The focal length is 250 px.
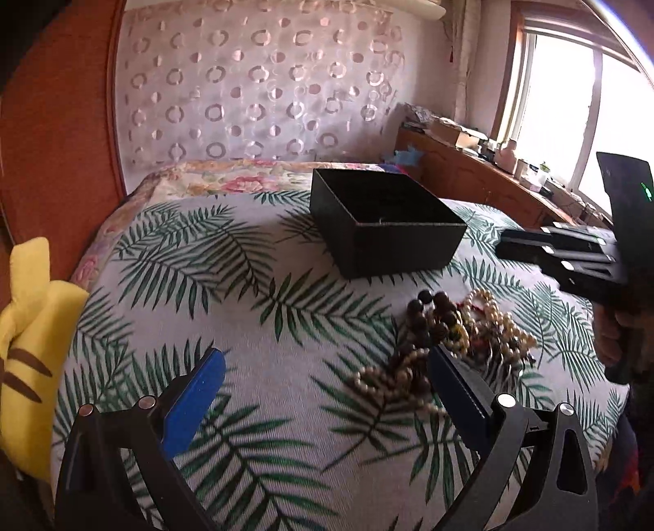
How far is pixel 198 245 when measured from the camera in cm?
23.2

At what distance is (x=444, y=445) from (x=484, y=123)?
2273mm

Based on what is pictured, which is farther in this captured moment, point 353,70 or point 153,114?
point 353,70

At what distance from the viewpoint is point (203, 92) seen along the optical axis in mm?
1325

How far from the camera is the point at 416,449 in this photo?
0.385 feet

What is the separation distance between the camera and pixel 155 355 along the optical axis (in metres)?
0.139

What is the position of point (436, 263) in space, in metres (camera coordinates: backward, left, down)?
(-0.243, -0.114, -0.015)

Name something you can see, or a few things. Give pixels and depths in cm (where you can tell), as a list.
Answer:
- square black cardboard box (384, 220)
- heaped bead jewelry (457, 339): 17.2 cm

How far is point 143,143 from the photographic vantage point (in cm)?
138.5

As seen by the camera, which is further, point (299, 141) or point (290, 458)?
point (299, 141)

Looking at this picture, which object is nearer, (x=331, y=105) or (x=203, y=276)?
(x=203, y=276)

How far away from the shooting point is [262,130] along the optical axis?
169.4 cm

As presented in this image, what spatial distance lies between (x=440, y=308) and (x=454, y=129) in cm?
183.1

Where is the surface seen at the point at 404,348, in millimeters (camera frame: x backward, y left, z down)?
(-159, -53, 47)

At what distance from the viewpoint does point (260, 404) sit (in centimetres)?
13.1

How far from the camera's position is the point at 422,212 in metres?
0.278

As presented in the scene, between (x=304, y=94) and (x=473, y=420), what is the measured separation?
2129 mm

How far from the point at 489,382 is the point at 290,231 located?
24.1 centimetres
